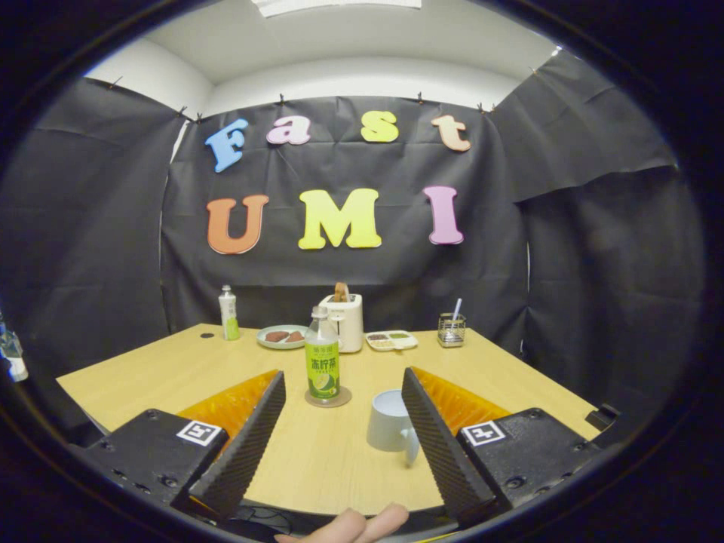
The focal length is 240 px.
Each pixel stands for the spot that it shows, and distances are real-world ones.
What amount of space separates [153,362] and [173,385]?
0.174m

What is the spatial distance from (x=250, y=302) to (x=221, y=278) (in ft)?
0.627

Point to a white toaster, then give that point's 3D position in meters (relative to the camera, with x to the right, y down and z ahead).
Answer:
(348, 321), at (-0.038, 0.161, 0.669)

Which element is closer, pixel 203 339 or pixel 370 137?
pixel 203 339

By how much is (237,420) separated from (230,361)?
587 millimetres

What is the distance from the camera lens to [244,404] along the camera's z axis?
93 mm

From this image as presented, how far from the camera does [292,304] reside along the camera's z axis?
0.957 metres

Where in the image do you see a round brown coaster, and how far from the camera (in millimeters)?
(345, 397), 405 millimeters

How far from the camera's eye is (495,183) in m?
0.987

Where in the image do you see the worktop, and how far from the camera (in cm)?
[160,370], 38.9 cm

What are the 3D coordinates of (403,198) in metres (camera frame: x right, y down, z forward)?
(0.180, -0.360, 0.999)

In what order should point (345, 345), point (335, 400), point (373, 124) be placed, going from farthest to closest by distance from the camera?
point (373, 124)
point (345, 345)
point (335, 400)

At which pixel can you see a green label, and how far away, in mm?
[231, 330], 733 mm

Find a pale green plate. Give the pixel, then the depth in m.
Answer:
(281,336), 0.776 m

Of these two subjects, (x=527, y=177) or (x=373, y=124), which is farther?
(x=373, y=124)

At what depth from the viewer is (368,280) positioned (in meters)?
0.973

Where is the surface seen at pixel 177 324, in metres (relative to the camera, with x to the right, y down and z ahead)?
(-0.912, 0.301, 0.921)

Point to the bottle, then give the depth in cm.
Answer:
(321, 361), 39.3 cm

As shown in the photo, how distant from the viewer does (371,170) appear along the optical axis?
100.8 centimetres

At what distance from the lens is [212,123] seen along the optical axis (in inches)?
37.73

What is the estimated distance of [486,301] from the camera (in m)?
0.969

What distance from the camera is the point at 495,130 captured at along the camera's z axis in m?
0.986

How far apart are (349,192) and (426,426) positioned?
103.2cm
